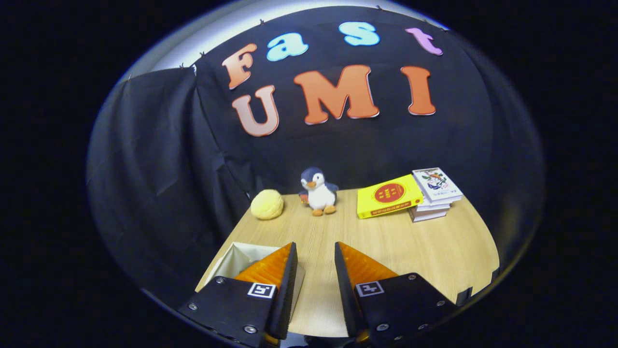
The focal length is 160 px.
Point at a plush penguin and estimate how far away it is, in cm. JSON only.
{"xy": [317, 191], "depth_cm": 66.7}
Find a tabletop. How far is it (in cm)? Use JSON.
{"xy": [386, 246], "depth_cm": 44.3}
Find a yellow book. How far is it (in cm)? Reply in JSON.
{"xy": [389, 196], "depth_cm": 57.1}
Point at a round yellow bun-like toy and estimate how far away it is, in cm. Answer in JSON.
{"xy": [267, 203], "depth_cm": 69.2}
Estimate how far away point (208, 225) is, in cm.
90.2
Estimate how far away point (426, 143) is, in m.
0.615
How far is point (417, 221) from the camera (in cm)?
48.4
